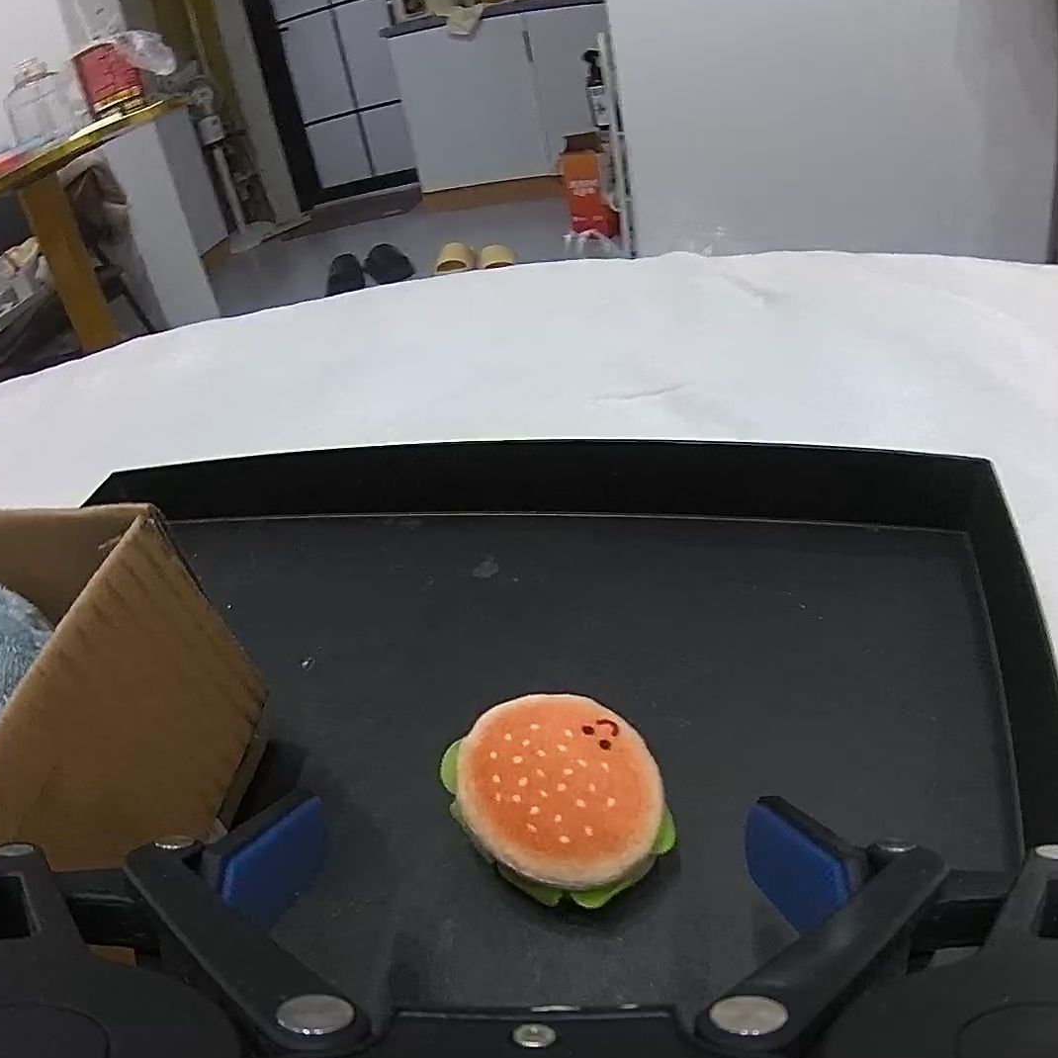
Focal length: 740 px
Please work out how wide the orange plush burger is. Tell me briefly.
That'd be about 60 millimeters.
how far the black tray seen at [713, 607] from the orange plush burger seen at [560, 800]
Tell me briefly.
~99 millimeters
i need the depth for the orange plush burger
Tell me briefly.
Maybe 174 millimeters.
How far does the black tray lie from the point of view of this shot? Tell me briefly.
That's 242 millimeters.
